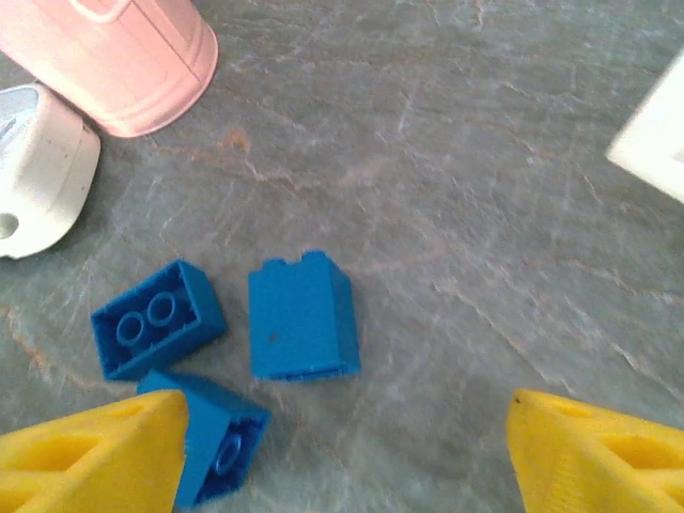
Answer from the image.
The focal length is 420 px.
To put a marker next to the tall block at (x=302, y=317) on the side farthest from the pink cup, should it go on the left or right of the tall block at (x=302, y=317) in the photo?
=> Right.
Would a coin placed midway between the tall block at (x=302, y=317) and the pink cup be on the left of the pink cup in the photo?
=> No.
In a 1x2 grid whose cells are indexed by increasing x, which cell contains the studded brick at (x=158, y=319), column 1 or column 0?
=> Column 0.
